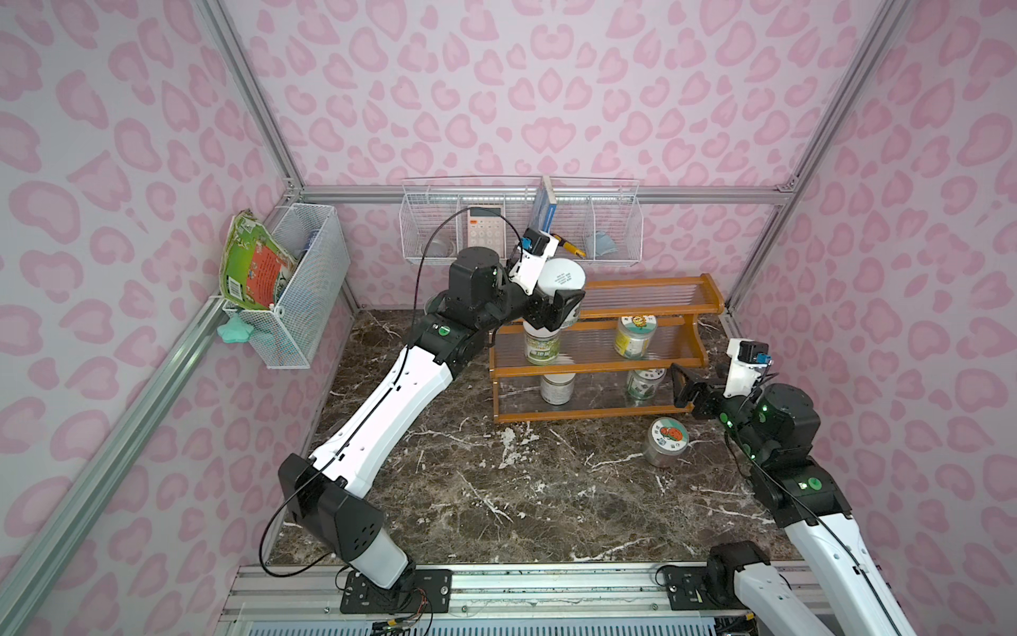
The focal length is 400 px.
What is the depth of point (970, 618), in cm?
61.9
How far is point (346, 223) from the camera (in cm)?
106.0
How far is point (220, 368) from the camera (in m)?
0.744
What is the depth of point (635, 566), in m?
0.782
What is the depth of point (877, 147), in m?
0.760
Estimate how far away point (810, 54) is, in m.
0.774
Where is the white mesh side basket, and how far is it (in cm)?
(288, 334), 74.2 cm
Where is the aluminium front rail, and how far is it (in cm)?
(614, 599), 74.1 cm
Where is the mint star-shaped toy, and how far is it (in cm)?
(235, 329), 63.9 cm
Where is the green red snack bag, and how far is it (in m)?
(255, 270), 0.755 m
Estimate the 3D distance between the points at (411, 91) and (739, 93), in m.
0.683
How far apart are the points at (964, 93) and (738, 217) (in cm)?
44.4
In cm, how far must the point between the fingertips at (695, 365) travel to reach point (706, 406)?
10.7
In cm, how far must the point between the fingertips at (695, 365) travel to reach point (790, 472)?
24.0
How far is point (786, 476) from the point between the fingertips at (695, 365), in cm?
24.5
